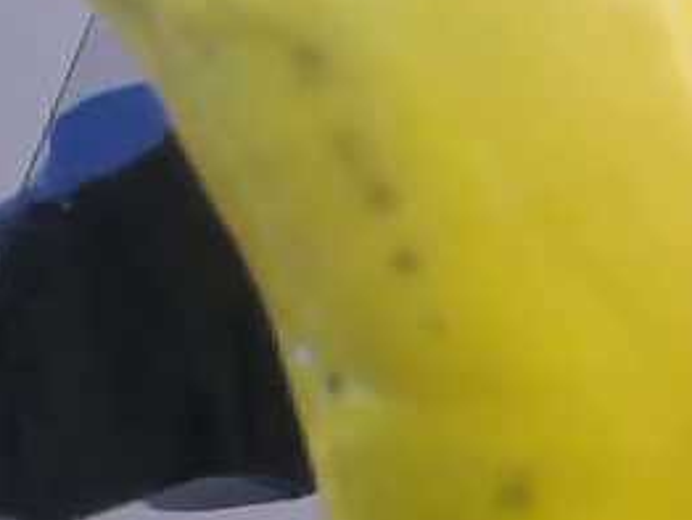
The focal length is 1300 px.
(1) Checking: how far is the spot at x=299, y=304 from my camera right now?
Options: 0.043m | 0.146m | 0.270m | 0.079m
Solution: 0.079m
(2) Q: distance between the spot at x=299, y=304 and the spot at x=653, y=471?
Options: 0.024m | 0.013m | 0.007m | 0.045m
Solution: 0.024m
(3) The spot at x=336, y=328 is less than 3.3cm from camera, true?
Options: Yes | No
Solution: No
